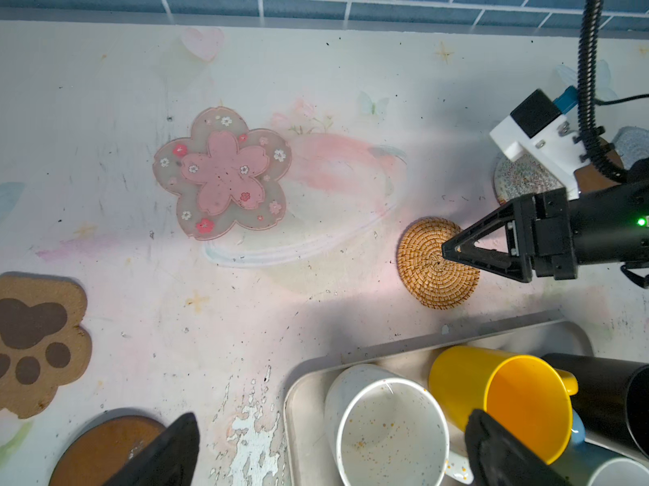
Q: How deep is the light blue mug @ (x=609, y=463) relative to the fingertips, in the gripper's pointing direction? I need it in centimetres.
A: 6.0 cm
Q: I need to center on the light blue mug @ (x=609, y=463). Shift left or right?
A: Right
